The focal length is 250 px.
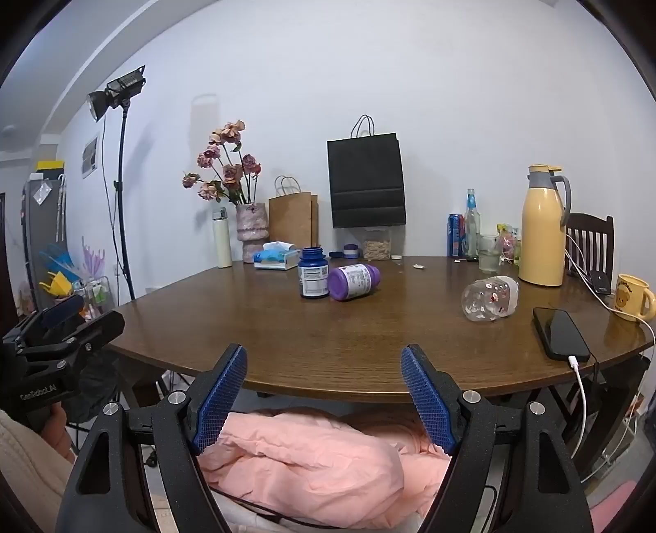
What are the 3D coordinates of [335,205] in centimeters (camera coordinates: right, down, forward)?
(3.8, -25.5, 85.4)

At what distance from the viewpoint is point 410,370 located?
0.10 metres

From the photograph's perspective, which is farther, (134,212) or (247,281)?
(134,212)

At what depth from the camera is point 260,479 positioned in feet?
0.68

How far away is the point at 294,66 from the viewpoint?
82.3 centimetres

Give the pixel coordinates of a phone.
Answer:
[559, 331]

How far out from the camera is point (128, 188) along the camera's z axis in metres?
1.19

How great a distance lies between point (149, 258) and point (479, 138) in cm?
182.8

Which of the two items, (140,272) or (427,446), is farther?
(140,272)

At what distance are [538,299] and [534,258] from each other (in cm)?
14.7

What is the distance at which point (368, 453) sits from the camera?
19.5 cm

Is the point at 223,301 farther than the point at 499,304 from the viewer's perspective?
Yes

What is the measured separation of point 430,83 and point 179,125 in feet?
4.11

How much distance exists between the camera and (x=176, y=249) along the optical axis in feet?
3.93

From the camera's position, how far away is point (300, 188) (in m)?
0.98

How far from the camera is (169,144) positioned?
1.05m

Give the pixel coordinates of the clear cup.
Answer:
[490, 297]

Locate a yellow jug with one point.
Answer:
[540, 234]

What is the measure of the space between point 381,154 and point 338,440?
0.81 meters

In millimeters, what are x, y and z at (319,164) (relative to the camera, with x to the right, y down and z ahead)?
(-20, -456, 932)
